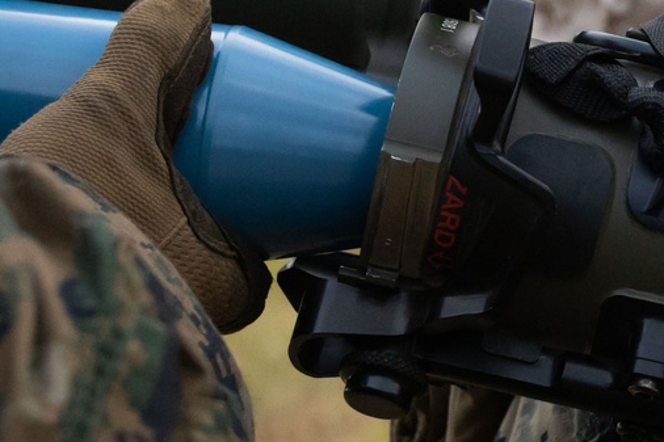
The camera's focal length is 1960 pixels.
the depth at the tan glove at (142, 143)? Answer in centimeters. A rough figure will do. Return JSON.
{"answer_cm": 76}
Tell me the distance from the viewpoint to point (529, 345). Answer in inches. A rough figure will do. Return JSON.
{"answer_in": 32}
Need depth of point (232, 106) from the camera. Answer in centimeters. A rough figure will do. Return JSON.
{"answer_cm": 80}
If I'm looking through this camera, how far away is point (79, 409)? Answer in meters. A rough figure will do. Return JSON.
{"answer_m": 0.62}
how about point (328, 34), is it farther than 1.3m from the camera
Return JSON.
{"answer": false}
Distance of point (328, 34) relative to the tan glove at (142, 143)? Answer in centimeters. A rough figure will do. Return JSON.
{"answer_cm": 14}
